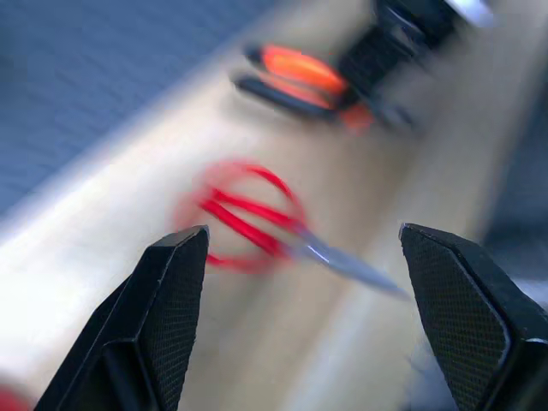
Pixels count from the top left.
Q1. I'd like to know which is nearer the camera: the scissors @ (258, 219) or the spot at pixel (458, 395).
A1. The spot at pixel (458, 395)

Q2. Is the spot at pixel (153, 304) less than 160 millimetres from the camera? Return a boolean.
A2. True

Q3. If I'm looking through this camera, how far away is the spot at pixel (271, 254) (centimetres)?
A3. 24.2 centimetres

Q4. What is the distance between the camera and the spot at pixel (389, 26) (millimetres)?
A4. 218 millimetres

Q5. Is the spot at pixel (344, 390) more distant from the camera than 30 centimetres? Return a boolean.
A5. False

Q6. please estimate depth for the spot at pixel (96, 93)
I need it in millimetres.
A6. 264 millimetres

